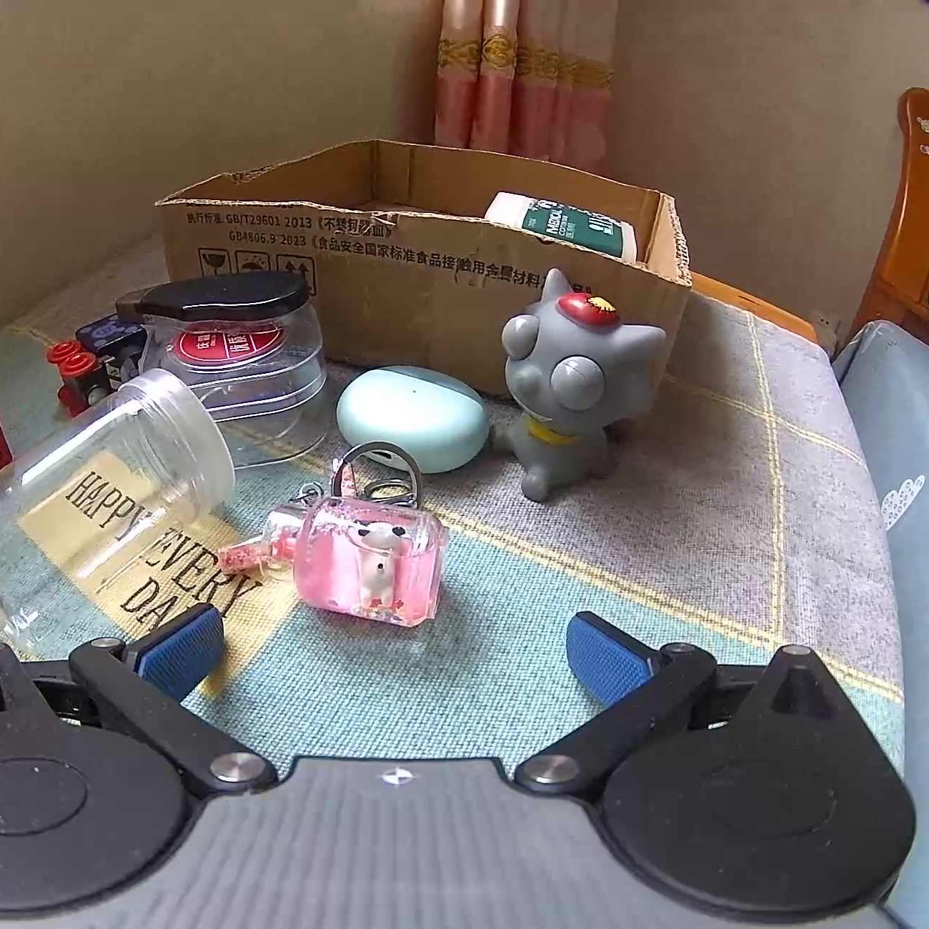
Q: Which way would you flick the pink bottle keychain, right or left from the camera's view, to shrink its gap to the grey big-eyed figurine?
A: right
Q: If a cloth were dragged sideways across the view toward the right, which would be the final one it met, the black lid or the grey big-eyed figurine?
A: the grey big-eyed figurine
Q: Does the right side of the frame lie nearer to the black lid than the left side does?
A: no
